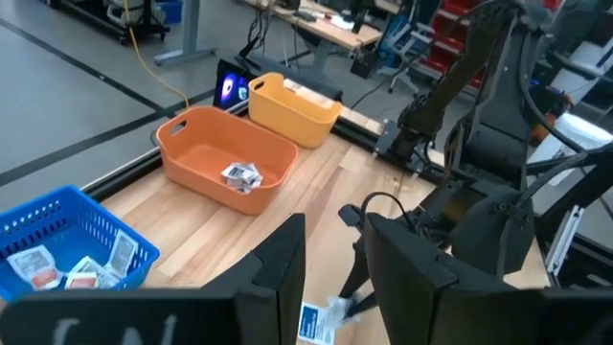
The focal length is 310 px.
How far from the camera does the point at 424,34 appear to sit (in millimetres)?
3674

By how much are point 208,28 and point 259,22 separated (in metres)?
1.722

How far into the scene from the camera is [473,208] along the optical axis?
10.53 inches

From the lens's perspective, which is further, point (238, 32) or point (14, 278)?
point (238, 32)

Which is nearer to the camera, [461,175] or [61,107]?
[461,175]

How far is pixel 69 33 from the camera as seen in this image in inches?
96.57

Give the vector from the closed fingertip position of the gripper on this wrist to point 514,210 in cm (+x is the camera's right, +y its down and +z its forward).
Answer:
(16.2, 1.0, 14.7)

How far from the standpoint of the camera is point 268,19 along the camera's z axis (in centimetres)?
193.2

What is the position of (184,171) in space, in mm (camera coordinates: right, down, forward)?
(-188, -6, 467)

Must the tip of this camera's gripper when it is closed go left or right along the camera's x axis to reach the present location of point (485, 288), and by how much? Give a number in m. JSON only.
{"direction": "right", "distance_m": 0.023}

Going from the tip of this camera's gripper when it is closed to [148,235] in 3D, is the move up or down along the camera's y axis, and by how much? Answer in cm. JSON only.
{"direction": "down", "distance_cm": 6.1}

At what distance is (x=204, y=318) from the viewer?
0.033m

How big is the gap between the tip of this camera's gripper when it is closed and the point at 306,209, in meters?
0.439

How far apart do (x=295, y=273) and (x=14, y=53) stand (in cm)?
287.3

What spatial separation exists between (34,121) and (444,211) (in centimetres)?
211.2

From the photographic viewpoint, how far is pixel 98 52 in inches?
93.29

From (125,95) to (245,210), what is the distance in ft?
6.702

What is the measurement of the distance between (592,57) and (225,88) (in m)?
3.796

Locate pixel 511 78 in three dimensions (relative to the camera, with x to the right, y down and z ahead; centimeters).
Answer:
(23.1, -11.1, 35.0)

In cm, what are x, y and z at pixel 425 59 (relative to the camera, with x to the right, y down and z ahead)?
(145.0, -143.3, 383.2)

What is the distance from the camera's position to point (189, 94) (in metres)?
2.311

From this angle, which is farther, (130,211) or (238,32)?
(238,32)

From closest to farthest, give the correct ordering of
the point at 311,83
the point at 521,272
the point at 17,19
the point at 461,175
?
the point at 461,175 < the point at 521,272 < the point at 311,83 < the point at 17,19

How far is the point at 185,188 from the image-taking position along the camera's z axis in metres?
0.497

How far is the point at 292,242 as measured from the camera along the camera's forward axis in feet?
0.263

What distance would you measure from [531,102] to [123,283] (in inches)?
18.66

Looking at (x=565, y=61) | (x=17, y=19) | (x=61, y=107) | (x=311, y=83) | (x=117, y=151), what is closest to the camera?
(x=311, y=83)
